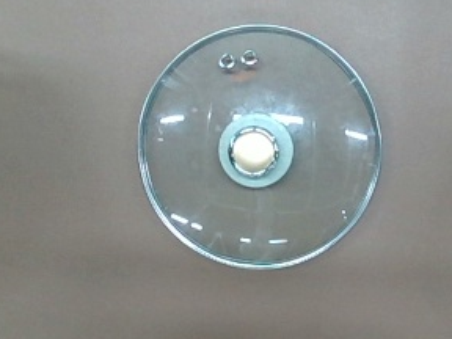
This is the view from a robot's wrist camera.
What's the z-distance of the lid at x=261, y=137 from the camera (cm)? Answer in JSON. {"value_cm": 56.2}
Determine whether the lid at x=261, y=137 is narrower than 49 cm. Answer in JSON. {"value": true}
